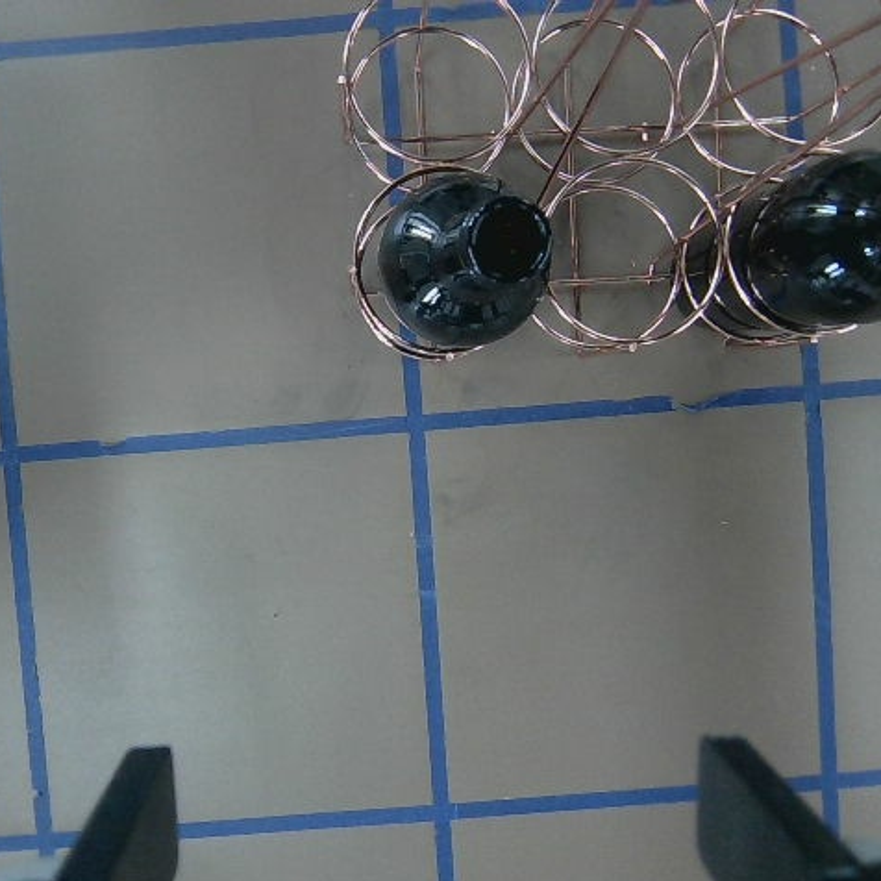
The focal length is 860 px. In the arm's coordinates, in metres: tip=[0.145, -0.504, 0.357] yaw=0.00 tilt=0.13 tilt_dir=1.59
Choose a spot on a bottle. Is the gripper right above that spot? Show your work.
Bottle: at (463, 245)
Where the gripper would land: (391, 548)
Offset right in the image ≈ 0.020 m
Offset up in the image ≈ 0.120 m
Image right, in the arm's axes = (cos(yaw), sin(yaw)) = (cos(0.00), sin(0.00)) = (1.000, 0.000)
Image up, in the arm's axes = (-sin(yaw), cos(yaw)) = (0.000, 1.000)
Move = offset right * image right + offset up * image up = 0.020 * (1.000, 0.000) + 0.120 * (0.000, 1.000) = (0.020, 0.120) m
New position = tip + move = (0.145, -0.504) + (0.020, 0.120) = (0.165, -0.384) m
Distance to move = sqrt(0.020^2 + 0.120^2) = 0.122 m
Lined up (within 0.02 m)? 0.122 >= 0.02, so no
